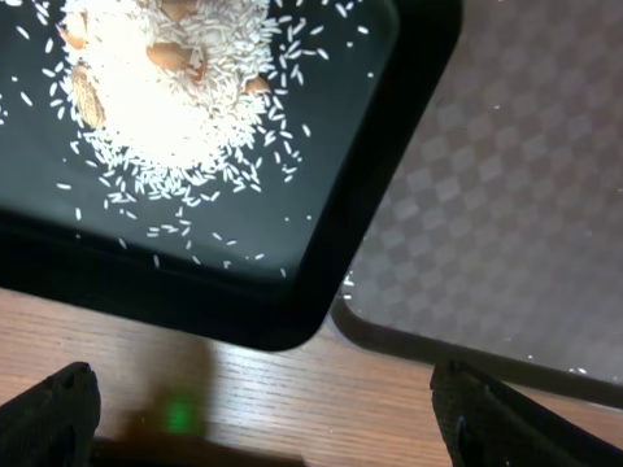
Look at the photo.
What lateral correction lines the TCP up with the black tray at (1, 238)? Answer in m.
Answer: Left by 0.133 m
What's the along-axis gap between the gripper tips and the black tray at (1, 238)? Answer in m.
Answer: About 0.121 m
